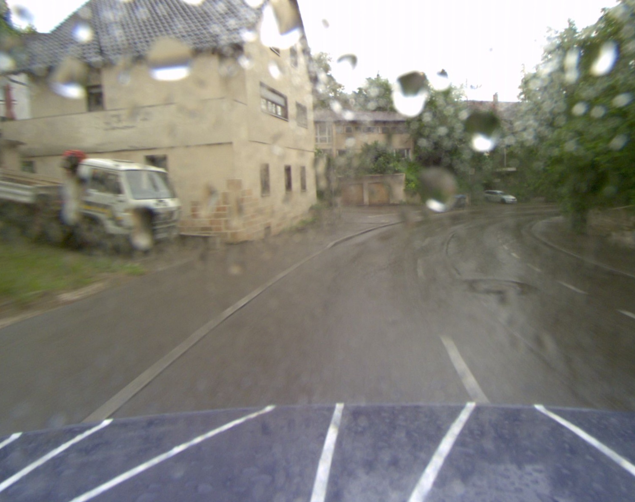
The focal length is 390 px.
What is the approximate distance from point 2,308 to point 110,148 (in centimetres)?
890

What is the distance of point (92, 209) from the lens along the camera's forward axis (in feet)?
30.1

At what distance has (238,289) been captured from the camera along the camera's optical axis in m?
7.51

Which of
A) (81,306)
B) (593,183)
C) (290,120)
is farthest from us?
(290,120)

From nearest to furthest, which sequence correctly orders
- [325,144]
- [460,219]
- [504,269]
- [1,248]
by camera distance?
[504,269] → [1,248] → [460,219] → [325,144]

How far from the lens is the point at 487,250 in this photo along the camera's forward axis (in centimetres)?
1227

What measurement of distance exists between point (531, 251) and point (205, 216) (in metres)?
10.6

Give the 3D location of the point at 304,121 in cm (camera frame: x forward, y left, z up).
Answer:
(1980, 60, 679)

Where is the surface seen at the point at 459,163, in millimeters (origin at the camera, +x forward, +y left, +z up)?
(43749, -16836, 10283)

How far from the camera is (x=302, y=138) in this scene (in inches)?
750

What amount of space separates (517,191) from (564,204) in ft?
113

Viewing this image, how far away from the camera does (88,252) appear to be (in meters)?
9.36

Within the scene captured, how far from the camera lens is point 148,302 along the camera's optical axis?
6.68m

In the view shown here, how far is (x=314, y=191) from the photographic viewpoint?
21238 mm

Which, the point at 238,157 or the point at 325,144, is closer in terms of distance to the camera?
the point at 238,157

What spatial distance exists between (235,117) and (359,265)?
21.4ft

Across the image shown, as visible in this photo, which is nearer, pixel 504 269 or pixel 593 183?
pixel 504 269

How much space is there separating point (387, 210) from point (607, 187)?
19831 mm

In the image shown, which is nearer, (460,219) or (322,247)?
(322,247)

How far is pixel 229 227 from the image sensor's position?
1281 centimetres

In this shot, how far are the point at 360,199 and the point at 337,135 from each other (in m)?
9.27

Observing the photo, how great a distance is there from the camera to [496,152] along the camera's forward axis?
4039cm

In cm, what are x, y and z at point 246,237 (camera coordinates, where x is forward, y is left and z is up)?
(1342, 236, 51)
